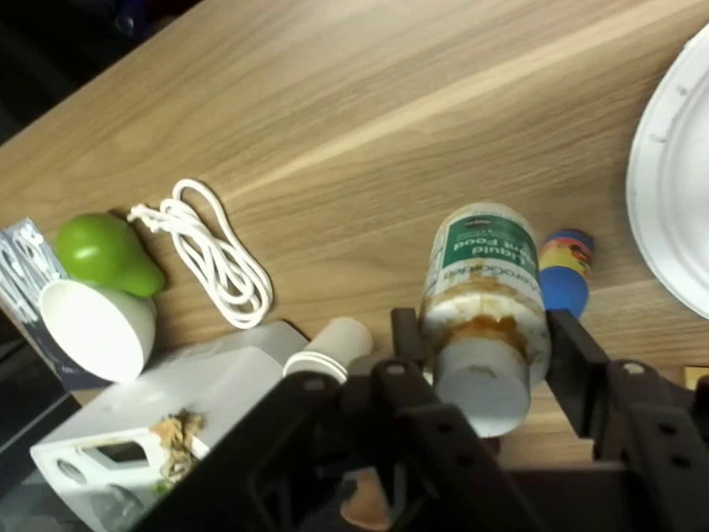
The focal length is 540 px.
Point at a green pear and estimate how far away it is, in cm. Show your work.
Position in the image: (105, 251)
Opposite edges: (103, 288), (122, 217)
Size in the image = √((122 - 103)² + (288 - 217)²) = 73 px
True size ≈ 6.6 cm
Depth = focal length · true size / size in the image = 540 · 6.6 / 73 = 48.8 cm
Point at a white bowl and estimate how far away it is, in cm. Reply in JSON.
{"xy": [98, 329], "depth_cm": 53.0}
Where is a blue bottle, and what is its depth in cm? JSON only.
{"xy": [564, 276], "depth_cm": 30.5}
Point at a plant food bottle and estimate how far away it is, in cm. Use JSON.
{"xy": [490, 251], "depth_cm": 17.7}
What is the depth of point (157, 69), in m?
0.41
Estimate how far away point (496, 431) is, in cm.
15.2
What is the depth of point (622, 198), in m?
0.33
